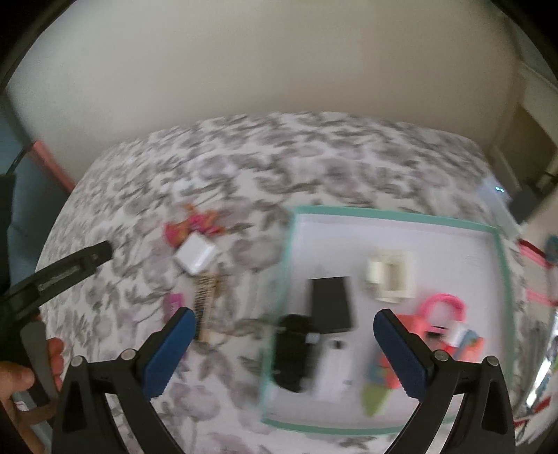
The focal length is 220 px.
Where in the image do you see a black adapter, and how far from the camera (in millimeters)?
[331,300], 183 millimeters

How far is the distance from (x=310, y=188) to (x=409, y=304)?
0.19m

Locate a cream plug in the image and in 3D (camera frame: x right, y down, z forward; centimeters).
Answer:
(392, 275), at (10.4, 2.8, 18.5)

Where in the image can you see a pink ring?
(441,307)

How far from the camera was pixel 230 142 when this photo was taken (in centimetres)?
37.3

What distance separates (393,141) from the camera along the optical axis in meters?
0.31

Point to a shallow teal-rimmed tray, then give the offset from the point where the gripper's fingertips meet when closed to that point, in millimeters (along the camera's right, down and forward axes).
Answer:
[394,214], offset (125, -73, 89)

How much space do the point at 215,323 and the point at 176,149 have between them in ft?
1.29

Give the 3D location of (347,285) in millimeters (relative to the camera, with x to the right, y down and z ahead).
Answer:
(59, 36, 188)

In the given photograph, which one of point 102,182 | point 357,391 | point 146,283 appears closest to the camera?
point 357,391

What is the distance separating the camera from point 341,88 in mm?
349

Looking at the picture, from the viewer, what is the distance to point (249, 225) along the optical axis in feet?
0.89

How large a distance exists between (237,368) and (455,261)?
0.28 meters

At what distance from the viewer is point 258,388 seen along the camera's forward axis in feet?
0.59

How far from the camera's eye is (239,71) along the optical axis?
0.35 m

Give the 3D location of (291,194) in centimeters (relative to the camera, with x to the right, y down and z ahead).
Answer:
(1.1, -6.9, 28.4)

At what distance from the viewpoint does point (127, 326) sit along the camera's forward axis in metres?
0.23

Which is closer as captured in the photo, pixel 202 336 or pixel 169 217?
pixel 202 336

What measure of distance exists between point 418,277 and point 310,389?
16.3 cm

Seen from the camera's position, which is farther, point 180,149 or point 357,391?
point 180,149

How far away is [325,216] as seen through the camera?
0.24 metres
